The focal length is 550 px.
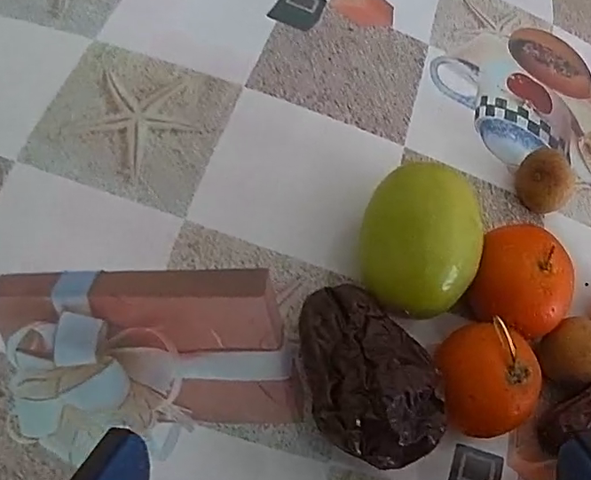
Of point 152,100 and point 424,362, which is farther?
point 152,100

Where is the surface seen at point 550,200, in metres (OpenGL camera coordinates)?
(0.101, 0.017, -0.200)

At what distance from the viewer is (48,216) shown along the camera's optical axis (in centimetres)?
16.9

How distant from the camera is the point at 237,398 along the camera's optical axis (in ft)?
0.517

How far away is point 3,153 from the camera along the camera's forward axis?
0.571 ft

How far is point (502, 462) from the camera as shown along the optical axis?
164 mm

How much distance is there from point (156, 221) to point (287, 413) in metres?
0.075

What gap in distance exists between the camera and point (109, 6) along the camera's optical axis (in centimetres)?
20.8

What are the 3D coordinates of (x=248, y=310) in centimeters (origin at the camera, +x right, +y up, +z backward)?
(-1.5, -2.2, -17.0)

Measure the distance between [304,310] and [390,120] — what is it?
95mm

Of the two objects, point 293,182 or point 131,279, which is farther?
point 293,182

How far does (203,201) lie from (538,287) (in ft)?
0.372

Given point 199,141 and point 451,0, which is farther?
point 451,0

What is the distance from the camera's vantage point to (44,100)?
185mm

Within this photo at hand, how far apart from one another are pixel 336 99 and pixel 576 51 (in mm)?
154

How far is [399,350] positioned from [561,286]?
0.203 ft

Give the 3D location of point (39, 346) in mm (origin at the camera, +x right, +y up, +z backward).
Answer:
(-79, -31, -151)

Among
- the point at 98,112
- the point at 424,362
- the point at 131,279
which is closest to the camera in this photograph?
the point at 424,362

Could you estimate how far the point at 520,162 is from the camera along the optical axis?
0.221m

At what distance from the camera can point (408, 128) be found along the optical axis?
21.4cm

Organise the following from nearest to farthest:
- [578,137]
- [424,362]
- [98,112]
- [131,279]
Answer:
[424,362]
[131,279]
[98,112]
[578,137]

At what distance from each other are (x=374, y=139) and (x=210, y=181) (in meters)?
0.067

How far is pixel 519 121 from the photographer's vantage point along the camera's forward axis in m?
0.231
